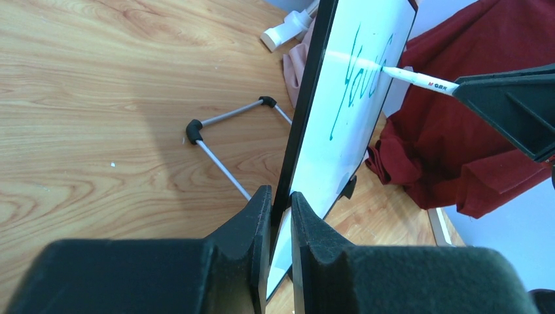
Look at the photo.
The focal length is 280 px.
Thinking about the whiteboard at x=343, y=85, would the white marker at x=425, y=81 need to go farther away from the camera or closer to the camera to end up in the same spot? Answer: closer
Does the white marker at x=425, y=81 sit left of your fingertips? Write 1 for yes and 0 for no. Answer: 0
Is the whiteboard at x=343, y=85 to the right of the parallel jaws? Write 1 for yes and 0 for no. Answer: 1
